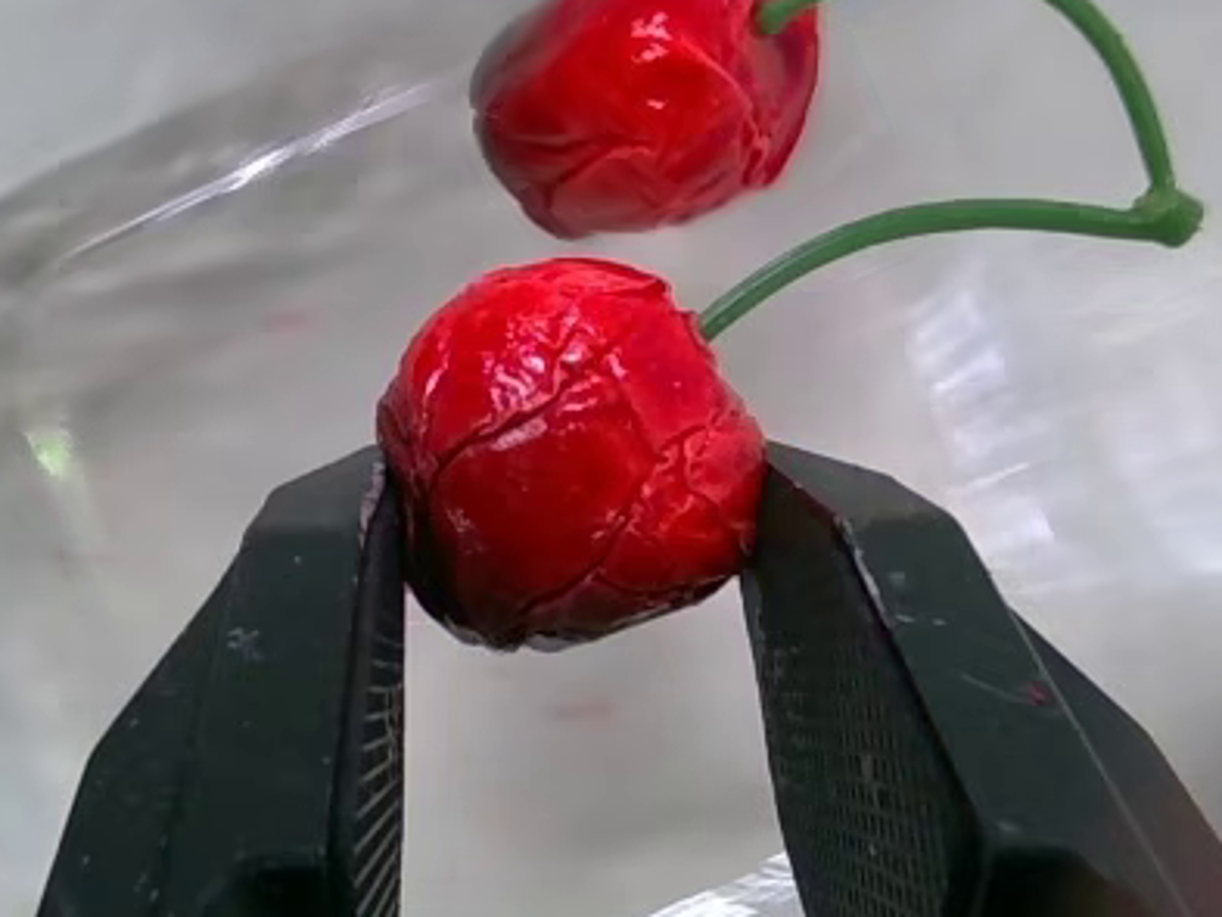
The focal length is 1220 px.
**open gripper how much for the red cherry seen at (570, 446) (cm)?**
2.6 cm

**Say the depth of the red cherry seen at (570, 446). In cm, please.**
8.4 cm

